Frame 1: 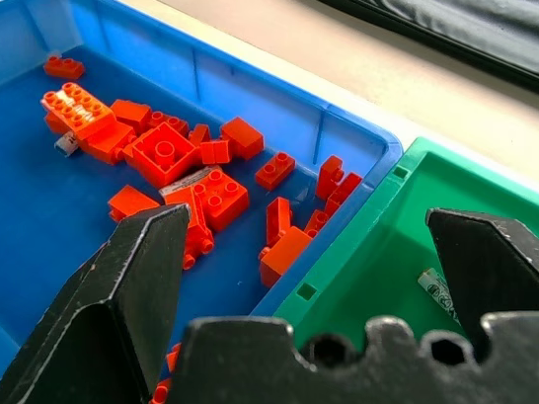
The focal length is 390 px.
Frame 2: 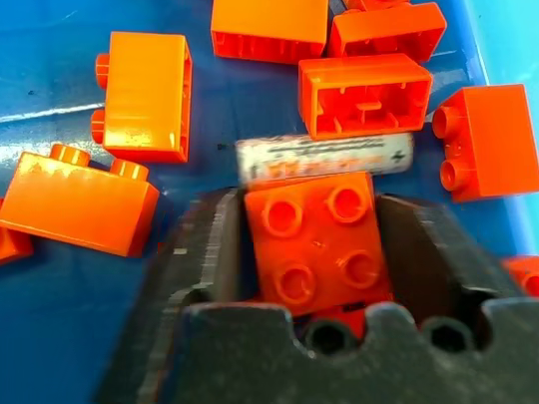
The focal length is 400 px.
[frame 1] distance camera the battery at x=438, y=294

Approximately 22.2 centimetres.

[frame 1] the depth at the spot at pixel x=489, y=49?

Its depth is about 35.7 centimetres.

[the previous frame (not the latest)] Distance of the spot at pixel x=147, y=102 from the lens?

About 33.5 centimetres from the camera.

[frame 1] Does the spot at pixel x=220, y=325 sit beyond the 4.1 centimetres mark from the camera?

yes

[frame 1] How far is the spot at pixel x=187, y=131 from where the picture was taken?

Approximately 30.3 centimetres.

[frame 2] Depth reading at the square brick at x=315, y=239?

Around 9.7 centimetres.

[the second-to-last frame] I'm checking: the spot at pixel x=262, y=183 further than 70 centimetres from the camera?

no

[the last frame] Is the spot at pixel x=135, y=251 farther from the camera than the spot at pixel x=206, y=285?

yes

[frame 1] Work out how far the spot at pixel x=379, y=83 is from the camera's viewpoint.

35.6 centimetres.

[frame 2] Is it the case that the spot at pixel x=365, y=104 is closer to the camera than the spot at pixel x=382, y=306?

no

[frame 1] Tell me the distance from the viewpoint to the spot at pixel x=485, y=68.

35.8 centimetres, roughly.

